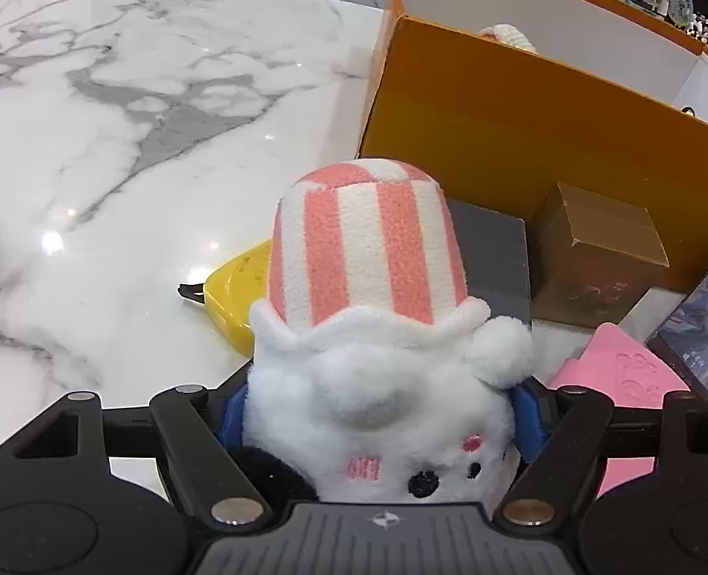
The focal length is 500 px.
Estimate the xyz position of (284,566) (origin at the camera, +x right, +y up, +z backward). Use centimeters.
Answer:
(-0.9, -3.4, -5.3)

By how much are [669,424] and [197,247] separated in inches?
8.36

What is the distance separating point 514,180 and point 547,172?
0.055 feet

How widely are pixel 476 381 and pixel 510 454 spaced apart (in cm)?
2.3

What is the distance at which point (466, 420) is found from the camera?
10.7 cm

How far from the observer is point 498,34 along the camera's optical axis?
0.277 meters

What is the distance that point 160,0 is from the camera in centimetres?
40.4

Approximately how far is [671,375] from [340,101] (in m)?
0.276

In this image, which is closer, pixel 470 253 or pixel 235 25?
pixel 470 253

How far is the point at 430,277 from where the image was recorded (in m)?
0.115

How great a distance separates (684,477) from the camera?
0.060 m

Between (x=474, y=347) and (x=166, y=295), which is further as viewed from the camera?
(x=166, y=295)

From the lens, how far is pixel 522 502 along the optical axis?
0.064 m

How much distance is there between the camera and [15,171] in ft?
0.785

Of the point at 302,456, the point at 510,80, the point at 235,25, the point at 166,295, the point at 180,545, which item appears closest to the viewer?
the point at 180,545

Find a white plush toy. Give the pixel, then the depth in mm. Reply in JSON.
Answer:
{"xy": [374, 383], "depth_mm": 100}

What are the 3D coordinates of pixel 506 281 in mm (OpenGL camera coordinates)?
(67, 2, -211)

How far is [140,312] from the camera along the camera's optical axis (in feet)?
0.677
